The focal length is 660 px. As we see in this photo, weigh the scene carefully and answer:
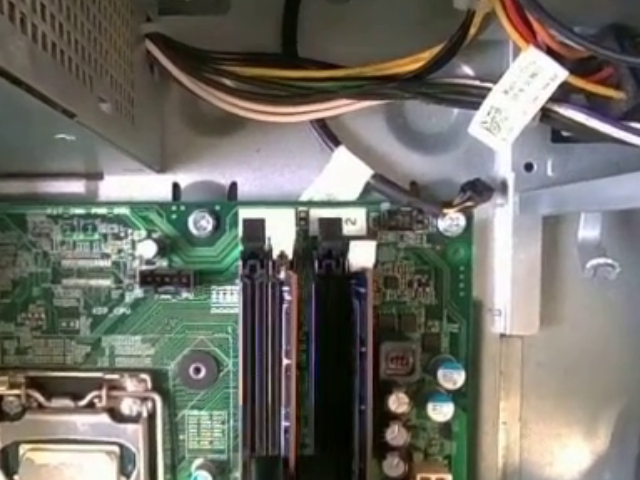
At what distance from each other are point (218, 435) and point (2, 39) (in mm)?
141

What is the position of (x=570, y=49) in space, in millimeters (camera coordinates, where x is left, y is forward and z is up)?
(-61, 173, 46)

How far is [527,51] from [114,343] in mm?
135

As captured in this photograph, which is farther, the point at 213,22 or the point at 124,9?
the point at 213,22

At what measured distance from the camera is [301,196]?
0.20m

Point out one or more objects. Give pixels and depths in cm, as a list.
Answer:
- mobo (89, 286): 18.8 cm

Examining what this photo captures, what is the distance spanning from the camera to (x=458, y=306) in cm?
19.8

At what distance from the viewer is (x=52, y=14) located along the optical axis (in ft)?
0.32

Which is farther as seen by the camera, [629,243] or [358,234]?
[629,243]

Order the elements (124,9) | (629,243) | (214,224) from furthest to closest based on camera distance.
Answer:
(629,243)
(214,224)
(124,9)

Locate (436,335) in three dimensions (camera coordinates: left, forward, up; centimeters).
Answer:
(-3.4, 19.6, -2.8)

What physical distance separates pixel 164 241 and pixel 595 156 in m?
0.13

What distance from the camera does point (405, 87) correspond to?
19.4 cm

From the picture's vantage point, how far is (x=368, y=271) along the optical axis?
17.4 cm

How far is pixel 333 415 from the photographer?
0.18 meters

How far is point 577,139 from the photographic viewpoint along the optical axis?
0.20 m

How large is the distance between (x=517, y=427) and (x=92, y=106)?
16.6 cm

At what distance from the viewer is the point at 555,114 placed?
186 mm
